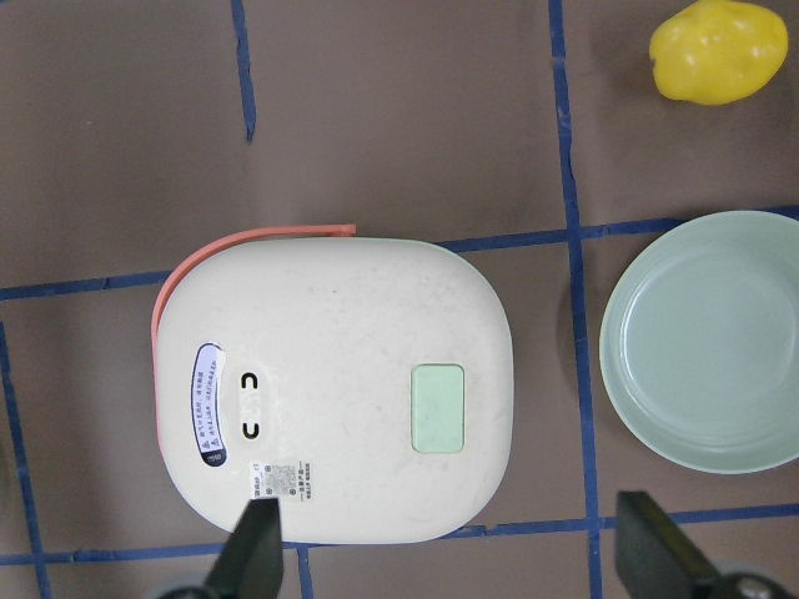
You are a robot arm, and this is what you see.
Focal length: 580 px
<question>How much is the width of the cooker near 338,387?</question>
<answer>Maybe 7.2 inches.</answer>
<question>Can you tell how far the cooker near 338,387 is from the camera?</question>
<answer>Somewhere near 11.3 inches.</answer>
